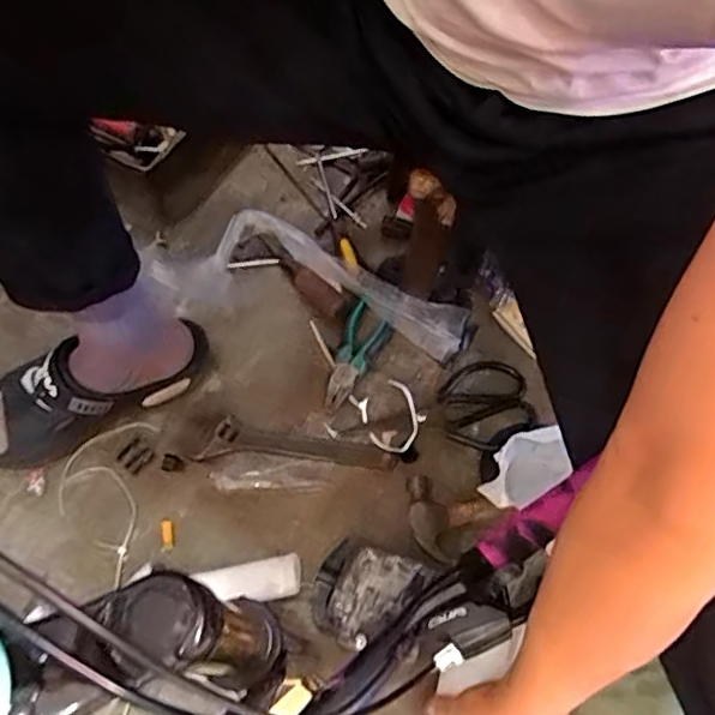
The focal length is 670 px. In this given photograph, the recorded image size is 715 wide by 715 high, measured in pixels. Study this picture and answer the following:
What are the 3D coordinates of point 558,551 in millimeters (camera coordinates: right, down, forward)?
(120, 116, 398)

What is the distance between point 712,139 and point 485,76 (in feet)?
0.527

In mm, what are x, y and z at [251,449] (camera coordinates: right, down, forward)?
(-120, 104, 755)

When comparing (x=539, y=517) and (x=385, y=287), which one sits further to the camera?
(x=385, y=287)

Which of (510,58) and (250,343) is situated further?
(250,343)

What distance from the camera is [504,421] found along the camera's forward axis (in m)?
0.776

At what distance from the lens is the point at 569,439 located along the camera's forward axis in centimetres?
54.2

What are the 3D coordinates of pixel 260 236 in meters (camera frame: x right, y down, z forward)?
(-0.129, -0.162, 0.895)

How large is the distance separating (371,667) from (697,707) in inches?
8.51

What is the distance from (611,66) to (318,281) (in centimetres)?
46.7

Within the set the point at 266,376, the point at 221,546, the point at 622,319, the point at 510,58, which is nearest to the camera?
the point at 510,58

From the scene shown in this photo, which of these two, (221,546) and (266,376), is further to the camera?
(266,376)

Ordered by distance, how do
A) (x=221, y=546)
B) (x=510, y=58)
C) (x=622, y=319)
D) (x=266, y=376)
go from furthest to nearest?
(x=266, y=376) → (x=221, y=546) → (x=622, y=319) → (x=510, y=58)

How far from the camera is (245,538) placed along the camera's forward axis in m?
0.724

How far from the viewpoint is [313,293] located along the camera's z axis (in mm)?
825

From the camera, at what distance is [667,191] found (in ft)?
1.488

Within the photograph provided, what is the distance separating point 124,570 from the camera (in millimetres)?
707

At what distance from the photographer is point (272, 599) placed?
66.2cm

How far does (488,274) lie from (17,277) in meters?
0.523

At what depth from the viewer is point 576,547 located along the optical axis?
0.377 m

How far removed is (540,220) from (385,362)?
36.3 centimetres

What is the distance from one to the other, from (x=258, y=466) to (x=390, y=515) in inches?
6.15

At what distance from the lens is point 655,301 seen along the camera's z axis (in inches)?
18.24
